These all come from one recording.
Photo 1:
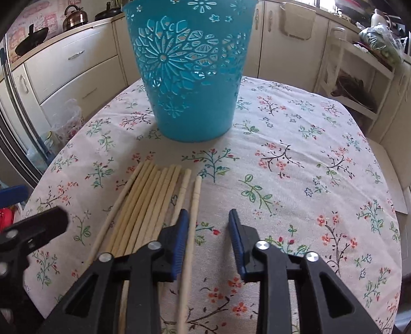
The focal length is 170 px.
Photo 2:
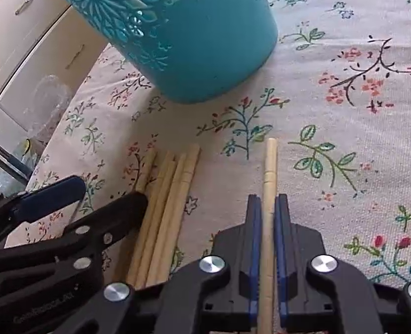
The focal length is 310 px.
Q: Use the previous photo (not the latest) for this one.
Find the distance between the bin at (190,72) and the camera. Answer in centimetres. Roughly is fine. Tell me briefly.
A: About 12 centimetres.
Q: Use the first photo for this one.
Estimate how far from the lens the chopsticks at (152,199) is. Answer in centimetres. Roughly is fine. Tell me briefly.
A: 14 centimetres or so.
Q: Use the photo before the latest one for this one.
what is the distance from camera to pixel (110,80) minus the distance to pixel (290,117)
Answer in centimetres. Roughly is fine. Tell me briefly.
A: 85 centimetres more distance.
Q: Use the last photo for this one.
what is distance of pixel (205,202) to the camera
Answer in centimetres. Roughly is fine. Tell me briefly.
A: About 16 centimetres from the camera.
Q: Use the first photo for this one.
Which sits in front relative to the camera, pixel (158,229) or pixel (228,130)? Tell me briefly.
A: The closer one is pixel (158,229).
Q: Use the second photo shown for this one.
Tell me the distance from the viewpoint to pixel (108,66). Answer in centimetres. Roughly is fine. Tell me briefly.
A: 32 centimetres or so.
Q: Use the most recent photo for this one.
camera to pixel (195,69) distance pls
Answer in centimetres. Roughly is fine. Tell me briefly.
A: The depth is 18 centimetres.
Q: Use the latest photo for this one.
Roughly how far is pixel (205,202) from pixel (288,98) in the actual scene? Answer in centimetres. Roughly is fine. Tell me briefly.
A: It comes to 7 centimetres.
